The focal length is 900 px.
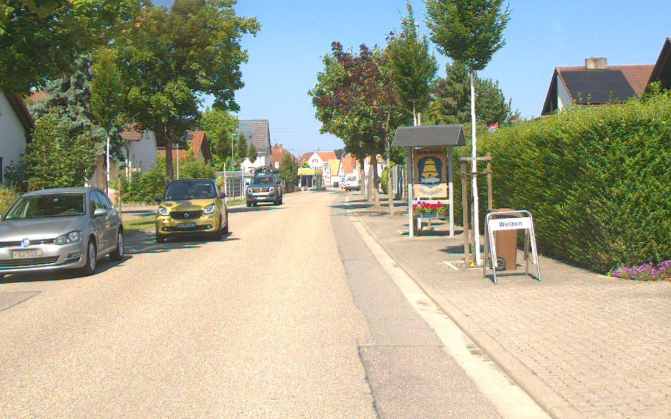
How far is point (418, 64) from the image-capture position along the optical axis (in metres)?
24.8

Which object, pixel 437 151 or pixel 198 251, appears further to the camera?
pixel 437 151

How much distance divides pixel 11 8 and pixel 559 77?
55.1 m

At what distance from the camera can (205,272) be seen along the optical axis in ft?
48.3

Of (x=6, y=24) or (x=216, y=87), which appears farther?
(x=216, y=87)

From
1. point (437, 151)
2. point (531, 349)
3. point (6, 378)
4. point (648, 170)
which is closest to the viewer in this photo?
point (6, 378)

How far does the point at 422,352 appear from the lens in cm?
800

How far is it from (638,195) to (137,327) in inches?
288

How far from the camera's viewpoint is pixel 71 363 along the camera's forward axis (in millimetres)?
7582

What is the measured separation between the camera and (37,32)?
1802 cm

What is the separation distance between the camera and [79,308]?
11050 millimetres

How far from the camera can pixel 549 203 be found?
15842mm

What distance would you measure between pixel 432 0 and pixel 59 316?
7961mm

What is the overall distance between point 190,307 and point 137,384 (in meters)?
4.13

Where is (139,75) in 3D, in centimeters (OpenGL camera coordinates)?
(-852, 555, -3873)

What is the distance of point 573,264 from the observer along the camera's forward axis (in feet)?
47.5

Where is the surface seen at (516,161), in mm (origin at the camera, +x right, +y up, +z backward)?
(3612, 924, -17873)

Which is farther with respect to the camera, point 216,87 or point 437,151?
point 216,87

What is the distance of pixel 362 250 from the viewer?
18869 mm

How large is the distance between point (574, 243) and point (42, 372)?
31.9 ft

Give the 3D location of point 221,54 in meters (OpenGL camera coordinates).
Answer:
(-5.04, 6.53, -39.42)

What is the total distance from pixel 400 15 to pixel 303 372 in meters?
18.8

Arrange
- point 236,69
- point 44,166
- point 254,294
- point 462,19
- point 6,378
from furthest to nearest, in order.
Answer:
1. point 236,69
2. point 44,166
3. point 462,19
4. point 254,294
5. point 6,378
